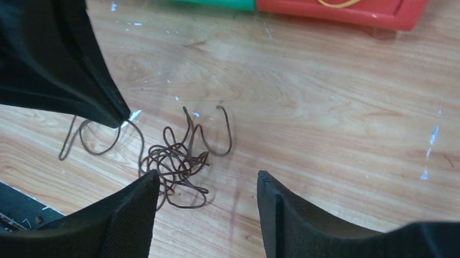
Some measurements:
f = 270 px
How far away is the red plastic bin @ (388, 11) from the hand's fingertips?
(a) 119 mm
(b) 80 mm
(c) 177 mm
c

